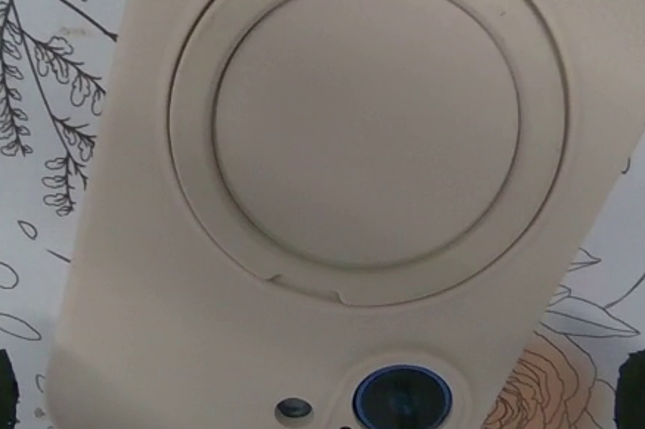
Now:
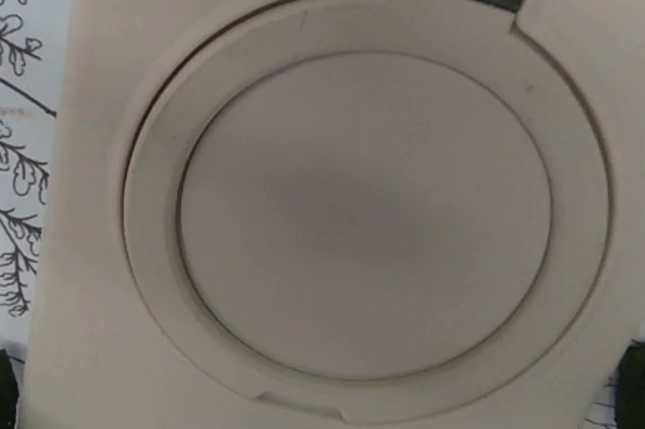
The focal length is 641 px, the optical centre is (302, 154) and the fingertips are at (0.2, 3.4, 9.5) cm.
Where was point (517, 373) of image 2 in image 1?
[487, 267]
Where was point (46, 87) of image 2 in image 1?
[106, 12]
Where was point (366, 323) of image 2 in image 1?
[365, 214]
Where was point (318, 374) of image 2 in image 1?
[322, 260]
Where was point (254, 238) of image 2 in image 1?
[276, 135]
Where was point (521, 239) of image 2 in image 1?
[495, 144]
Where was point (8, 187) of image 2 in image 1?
[66, 99]
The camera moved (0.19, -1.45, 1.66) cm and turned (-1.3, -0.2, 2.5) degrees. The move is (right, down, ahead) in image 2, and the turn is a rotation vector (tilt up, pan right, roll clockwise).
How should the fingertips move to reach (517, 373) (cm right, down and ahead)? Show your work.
Same point in image 1: (487, 267)
Lens distortion: small
Corrected for the turn = (487, 267) rotated by (1.3, 0.2, -2.5) degrees = (493, 244)
Parallax in y = 244 - 373 = -129 px
Pixels from centre = 244 - 154 = 90 px
Depth = (focal length * move down - pixels from centre * move ahead) / parallax = (641 * (-1.45) - 90 * 1.66) / (-129) = (-929.45 - 149.4) / (-129) = -1078.85 / (-129) = 8.4 cm
Right of the camera = (x - centre x) * depth / focal length = (517 - 302) * 8.4 / 641 = 2.8 cm
Down from the camera = (y - centre y) * depth / focal length = (373 - 154) * 8.4 / 641 = 2.9 cm
From the fingertips = (right, down, depth) - fingertips = (2.8, 2.9, 8.4) - (0.2, 3.4, 9.5) = (2.6, -0.5, -1.1) cm
Would the fingertips close on that exact spot? maybe
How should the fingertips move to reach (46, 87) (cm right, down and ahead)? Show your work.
Same point in image 1: (106, 12)
Lens distortion: small
Corrected for the turn = (106, 12) rotated by (1.3, 0.2, -2.5) degrees = (101, 6)
Parallax in y = 6 - 87 = -81 px
Pixels from centre = 6 - 154 = -148 px
Depth = (focal length * move down - pixels from centre * move ahead) / parallax = (641 * (-1.45) - (-148) * 1.66) / (-81) = (-929.45 - (-245.68)) / (-81) = -683.77 / (-81) = 8.4 cm
Right of the camera = (x - centre x) * depth / focal length = (46 - 302) * 8.4 / 641 = -3.4 cm
Down from the camera = (y - centre y) * depth / focal length = (87 - 154) * 8.4 / 641 = -0.9 cm
From the fingertips = (right, down, depth) - fingertips = (-3.4, -0.9, 8.4) - (0.2, 3.4, 9.5) = (-3.6, -4.3, -1.1) cm
Would the fingertips close on that exact spot? no
